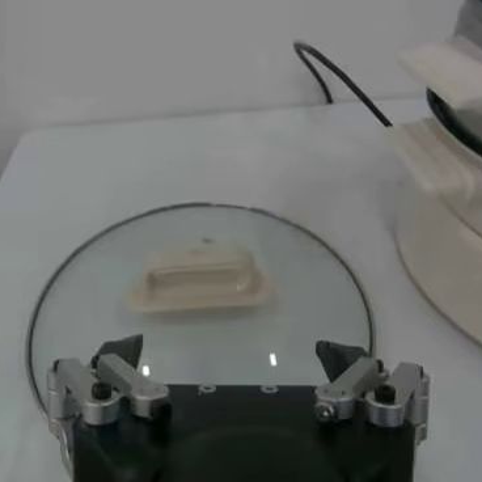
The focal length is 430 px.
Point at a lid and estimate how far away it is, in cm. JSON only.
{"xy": [212, 278], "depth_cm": 33.7}
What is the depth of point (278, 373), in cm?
32.0
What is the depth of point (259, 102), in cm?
62.0
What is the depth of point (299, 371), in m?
0.321
